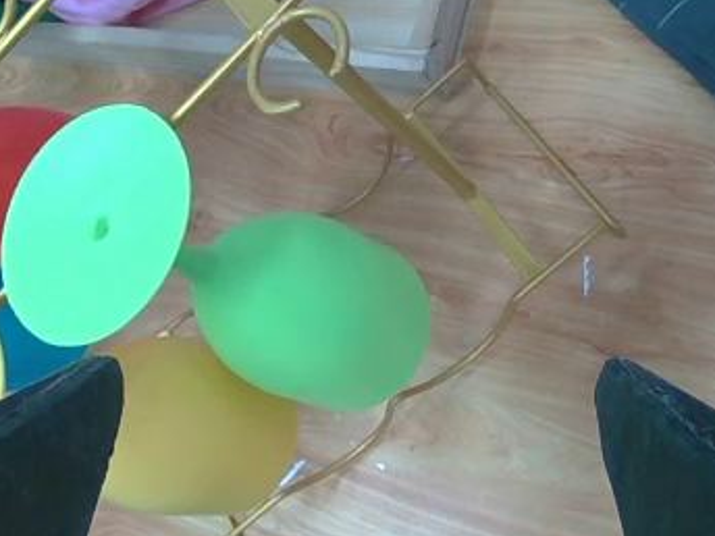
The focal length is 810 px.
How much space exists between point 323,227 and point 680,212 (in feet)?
0.910

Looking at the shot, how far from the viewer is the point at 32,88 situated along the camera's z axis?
76.2cm

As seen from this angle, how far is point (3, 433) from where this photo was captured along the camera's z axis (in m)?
0.108

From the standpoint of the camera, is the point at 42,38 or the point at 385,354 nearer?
the point at 385,354

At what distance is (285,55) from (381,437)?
0.281m

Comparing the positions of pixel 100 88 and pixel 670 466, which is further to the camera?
pixel 100 88

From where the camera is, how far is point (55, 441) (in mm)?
123

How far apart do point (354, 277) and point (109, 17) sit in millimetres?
456

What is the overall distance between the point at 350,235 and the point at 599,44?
0.302m

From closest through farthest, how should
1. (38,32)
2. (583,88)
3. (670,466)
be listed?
(670,466) < (583,88) < (38,32)

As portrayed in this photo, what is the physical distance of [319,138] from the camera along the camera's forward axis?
622 millimetres

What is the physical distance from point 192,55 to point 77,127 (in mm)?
396

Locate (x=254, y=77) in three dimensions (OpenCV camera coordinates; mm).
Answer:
(-30, -57, 243)

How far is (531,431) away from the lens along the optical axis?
1.675 feet

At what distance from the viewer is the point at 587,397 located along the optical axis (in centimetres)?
50.0

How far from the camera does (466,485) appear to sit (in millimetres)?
520

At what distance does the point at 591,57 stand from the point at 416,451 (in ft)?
0.960

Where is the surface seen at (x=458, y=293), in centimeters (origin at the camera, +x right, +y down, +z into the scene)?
(6.9, 1.8, 55.0)

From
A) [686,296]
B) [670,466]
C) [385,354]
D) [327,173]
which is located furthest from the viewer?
[327,173]

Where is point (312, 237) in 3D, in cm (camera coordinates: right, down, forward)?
(-1.7, -1.2, 31.7)

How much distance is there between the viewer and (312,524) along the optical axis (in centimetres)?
55.9

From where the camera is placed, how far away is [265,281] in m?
0.300

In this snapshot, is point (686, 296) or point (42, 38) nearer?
point (686, 296)
